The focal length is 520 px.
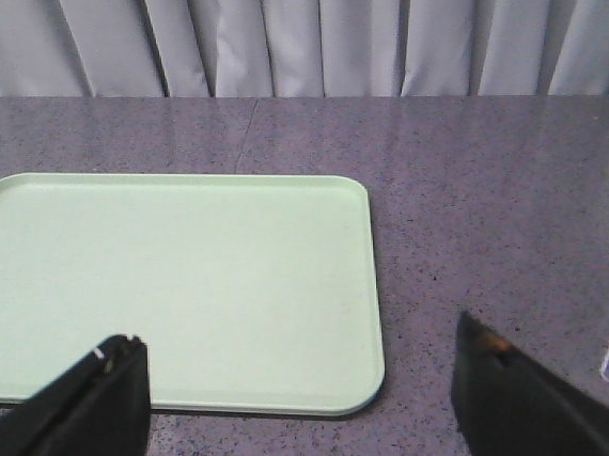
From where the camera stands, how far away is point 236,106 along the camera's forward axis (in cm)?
70.6

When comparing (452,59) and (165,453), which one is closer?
(165,453)

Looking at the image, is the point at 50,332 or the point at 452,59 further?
the point at 452,59

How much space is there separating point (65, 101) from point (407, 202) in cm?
50.4

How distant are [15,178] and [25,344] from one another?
23.3cm

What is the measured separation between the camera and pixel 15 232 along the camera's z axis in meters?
0.474

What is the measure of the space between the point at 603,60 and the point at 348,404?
58.6 centimetres

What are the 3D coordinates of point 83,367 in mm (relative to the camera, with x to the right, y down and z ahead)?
(-40, 25, 94)

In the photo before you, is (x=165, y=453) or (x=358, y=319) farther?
(x=358, y=319)

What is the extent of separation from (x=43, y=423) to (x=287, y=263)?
359 mm

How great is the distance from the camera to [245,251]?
0.447 meters

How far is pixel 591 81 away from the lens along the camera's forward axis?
27.23 inches

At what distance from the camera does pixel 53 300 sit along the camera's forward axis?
15.86 inches

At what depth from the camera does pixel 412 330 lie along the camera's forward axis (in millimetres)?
379

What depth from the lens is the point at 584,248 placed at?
45.0 centimetres

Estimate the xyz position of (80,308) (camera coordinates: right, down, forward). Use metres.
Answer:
(-0.170, 0.061, 0.396)

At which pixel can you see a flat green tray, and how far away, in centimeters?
[161,281], 41.7 centimeters

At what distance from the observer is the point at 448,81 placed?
2.337ft
